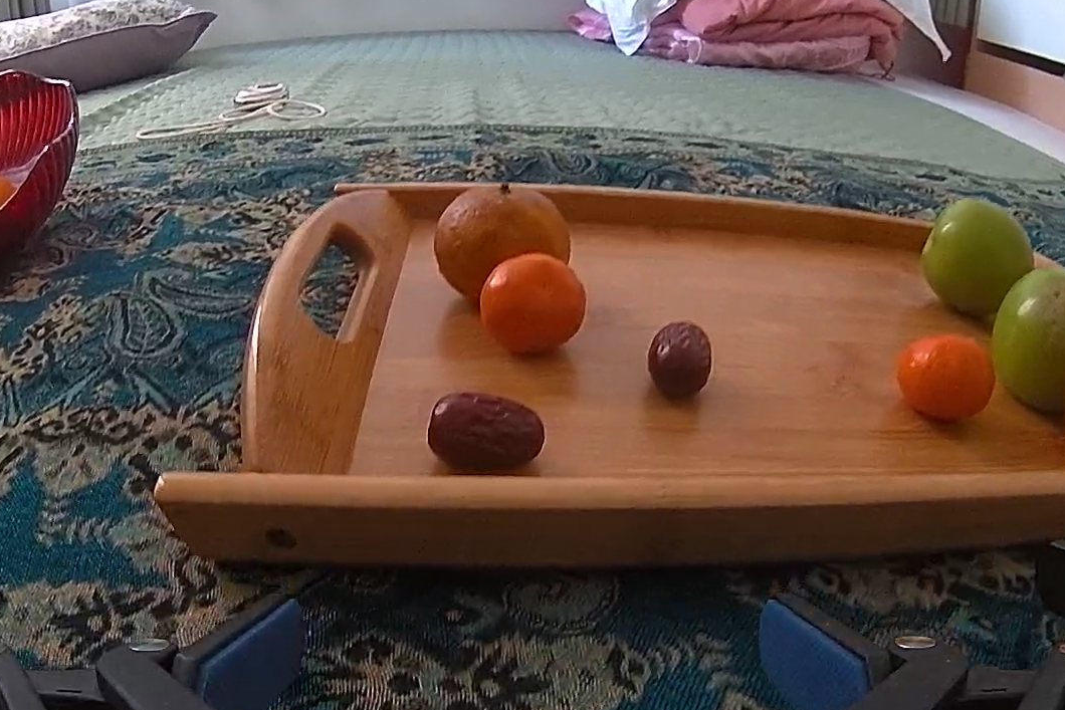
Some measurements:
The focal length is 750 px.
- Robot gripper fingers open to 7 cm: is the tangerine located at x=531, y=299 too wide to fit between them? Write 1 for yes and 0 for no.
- 0
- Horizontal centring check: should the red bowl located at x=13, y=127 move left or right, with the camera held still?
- Right.
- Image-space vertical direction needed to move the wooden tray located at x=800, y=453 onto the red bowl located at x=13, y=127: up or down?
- Up.
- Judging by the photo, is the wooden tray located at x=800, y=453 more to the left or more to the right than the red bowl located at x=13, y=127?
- Right.
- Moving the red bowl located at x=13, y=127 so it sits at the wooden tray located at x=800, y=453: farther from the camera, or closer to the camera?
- Closer.
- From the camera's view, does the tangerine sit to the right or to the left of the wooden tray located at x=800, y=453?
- Left.
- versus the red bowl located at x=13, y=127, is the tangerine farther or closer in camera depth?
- Closer.
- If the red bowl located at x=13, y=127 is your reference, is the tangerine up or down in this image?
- Down.
